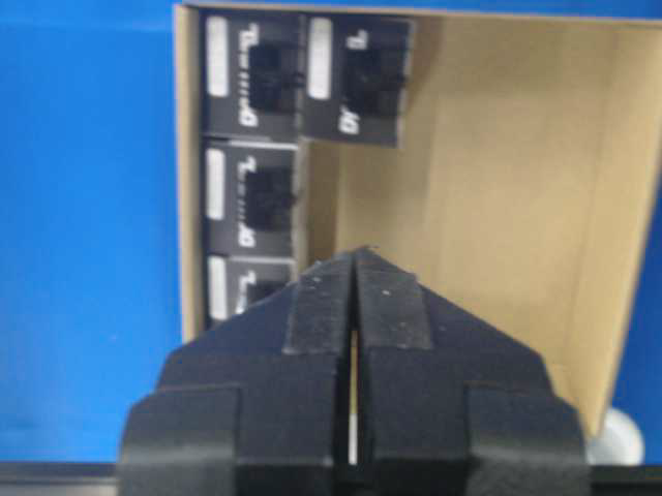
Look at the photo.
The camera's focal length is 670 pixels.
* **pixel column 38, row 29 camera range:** 37.0 cm
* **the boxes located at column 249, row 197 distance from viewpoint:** 33.8 cm
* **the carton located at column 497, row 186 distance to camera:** 38.0 cm
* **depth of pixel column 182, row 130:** 31.2 cm
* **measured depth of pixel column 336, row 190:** 38.9 cm
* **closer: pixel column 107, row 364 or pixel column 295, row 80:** pixel column 295, row 80
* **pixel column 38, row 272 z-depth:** 42.5 cm
